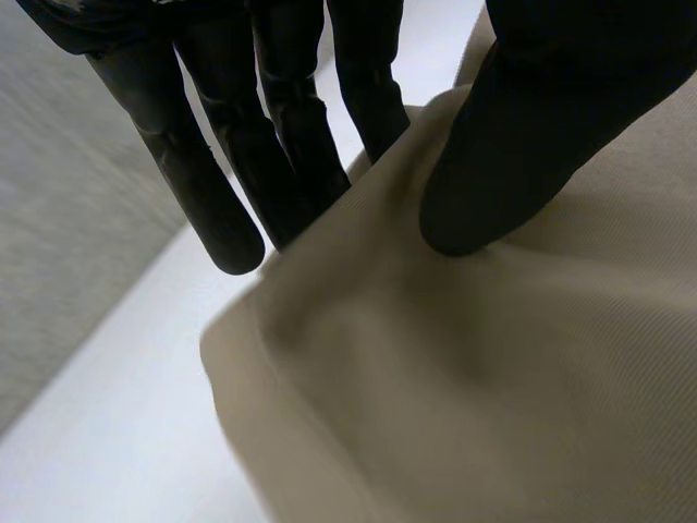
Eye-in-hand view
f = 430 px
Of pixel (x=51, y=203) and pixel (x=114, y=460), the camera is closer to pixel (x=114, y=460).
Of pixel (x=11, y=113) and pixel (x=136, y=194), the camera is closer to pixel (x=11, y=113).
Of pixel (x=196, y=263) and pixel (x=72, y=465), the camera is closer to pixel (x=72, y=465).
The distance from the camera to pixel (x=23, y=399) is 48.6 centimetres.
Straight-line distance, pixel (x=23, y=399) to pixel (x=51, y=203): 22.8 centimetres.
